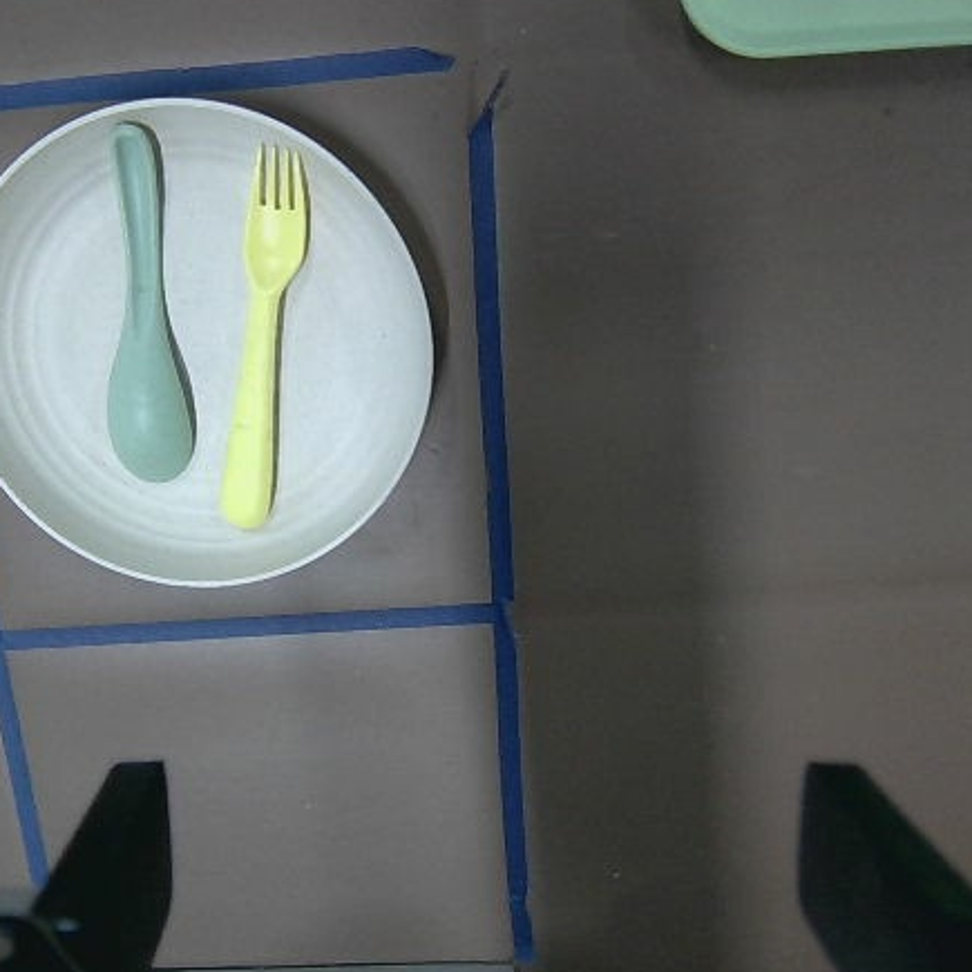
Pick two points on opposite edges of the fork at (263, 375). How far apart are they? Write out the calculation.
Actual size ≈ 16.0 cm
Edge pixels: (250, 528), (284, 150)
Size in the image = √((284 - 250)² + (528 - 150)²) = 380 px
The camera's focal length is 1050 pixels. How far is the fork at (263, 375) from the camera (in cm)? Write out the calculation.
Distance = focal length × actual size / size in the image = 1050 × 16.0 / 380 = 44.2 cm
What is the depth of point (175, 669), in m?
0.491
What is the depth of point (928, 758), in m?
0.489
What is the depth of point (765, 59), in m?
0.407
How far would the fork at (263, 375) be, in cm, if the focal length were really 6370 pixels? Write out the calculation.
Distance = focal length × actual size / size in the image = 6370 × 16.0 / 380 = 268.2 cm
